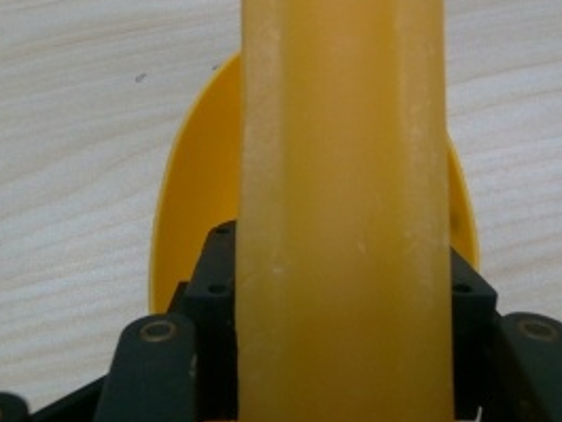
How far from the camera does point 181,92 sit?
0.192 meters

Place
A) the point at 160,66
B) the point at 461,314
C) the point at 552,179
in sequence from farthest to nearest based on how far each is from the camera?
1. the point at 160,66
2. the point at 552,179
3. the point at 461,314

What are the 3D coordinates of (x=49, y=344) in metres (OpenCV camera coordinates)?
(-0.086, 0.050, 0.169)

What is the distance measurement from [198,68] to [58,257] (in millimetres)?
95

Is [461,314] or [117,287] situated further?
[117,287]

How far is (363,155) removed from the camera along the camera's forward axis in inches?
2.57

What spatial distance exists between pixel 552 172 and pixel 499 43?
0.056 metres

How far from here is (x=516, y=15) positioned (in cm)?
18.5

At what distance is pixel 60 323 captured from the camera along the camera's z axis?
0.171 m

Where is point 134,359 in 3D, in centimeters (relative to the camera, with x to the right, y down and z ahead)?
(-2.1, 2.1, 6.5)

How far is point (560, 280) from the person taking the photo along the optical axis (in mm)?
160

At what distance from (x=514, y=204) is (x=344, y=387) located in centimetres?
13.2

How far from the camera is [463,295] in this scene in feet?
0.246

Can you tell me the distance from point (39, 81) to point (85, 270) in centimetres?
8.6

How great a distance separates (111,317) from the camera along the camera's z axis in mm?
170

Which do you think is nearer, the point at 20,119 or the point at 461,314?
the point at 461,314

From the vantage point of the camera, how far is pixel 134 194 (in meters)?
0.182

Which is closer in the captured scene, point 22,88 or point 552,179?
point 552,179

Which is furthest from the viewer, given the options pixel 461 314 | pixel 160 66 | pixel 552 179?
pixel 160 66

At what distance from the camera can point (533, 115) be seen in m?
0.175

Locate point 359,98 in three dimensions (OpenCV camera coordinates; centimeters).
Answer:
(1.1, -1.6, 6.6)

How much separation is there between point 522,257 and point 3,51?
0.228 metres

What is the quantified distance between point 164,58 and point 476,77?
12.7cm
